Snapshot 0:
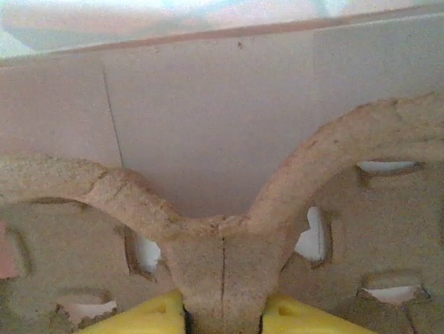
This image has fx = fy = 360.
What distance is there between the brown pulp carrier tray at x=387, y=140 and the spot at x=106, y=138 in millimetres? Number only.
88
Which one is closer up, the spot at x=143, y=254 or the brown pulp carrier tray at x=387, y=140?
brown pulp carrier tray at x=387, y=140
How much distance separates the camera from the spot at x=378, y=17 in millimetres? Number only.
104
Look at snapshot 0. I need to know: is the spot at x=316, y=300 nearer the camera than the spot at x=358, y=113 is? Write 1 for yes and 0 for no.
0
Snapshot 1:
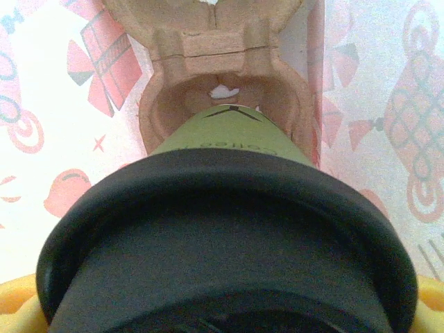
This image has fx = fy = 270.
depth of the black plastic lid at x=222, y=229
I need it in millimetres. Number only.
54
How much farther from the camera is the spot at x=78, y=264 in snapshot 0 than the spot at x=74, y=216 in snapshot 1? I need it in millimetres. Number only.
63
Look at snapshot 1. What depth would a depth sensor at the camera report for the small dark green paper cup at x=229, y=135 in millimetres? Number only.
89
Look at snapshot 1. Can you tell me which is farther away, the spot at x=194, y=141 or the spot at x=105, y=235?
spot at x=194, y=141
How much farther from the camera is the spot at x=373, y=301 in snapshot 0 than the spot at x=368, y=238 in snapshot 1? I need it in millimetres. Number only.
58
